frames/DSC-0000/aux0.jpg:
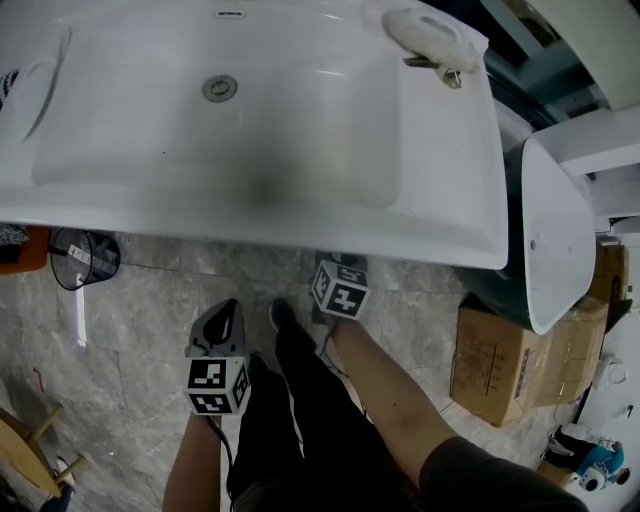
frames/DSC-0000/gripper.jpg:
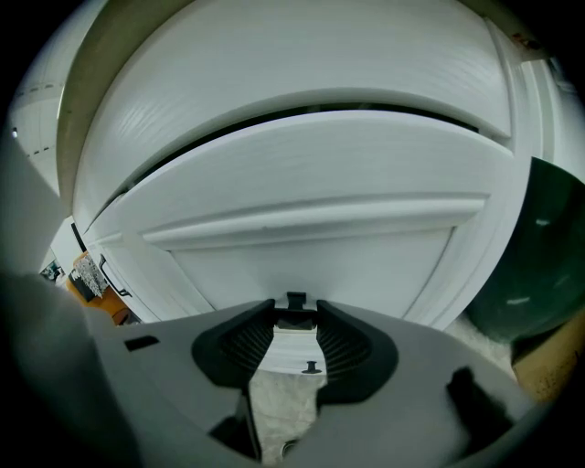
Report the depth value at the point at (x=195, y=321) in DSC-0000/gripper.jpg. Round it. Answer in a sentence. Seen from the camera, the point at (x=195, y=321) in DSC-0000/gripper.jpg lies at a depth of 0.06 meters.
